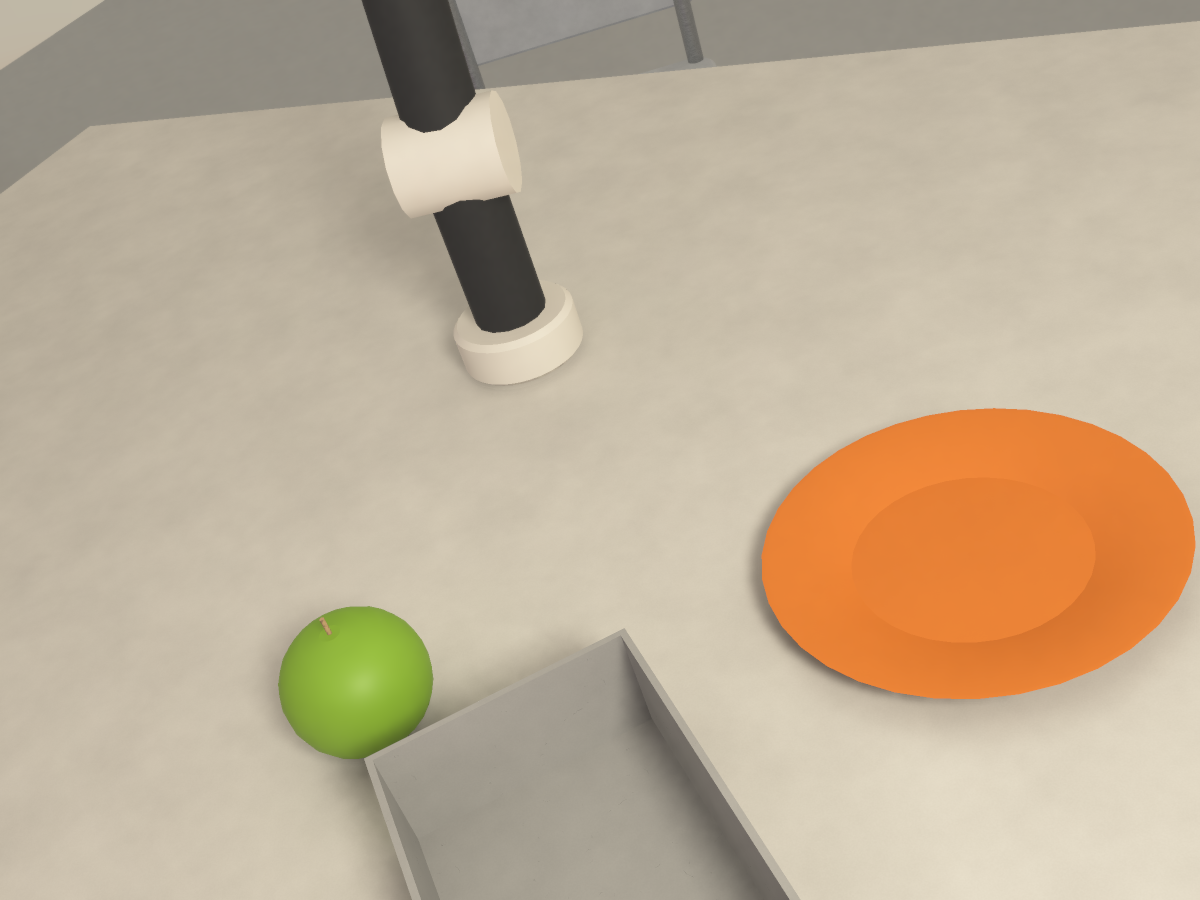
Comparing the spot at pixel 348,608 with the spot at pixel 700,855, the nearer to the camera is the spot at pixel 700,855.
Comparing the spot at pixel 50,385 with the plate at pixel 978,553, the nearer to the camera is the plate at pixel 978,553.
Comparing the spot at pixel 625,656 with the spot at pixel 956,463, the nearer to the camera is the spot at pixel 625,656.
Comparing the spot at pixel 727,246 with the spot at pixel 23,107, the nearer to the camera is the spot at pixel 727,246.
The spot at pixel 50,385 and the plate at pixel 978,553 are 801 millimeters apart.
The distance from the spot at pixel 956,463 to the spot at pixel 625,656 is 230 millimeters.
The spot at pixel 727,246 and the spot at pixel 348,608 sit about 454 millimeters from each other.
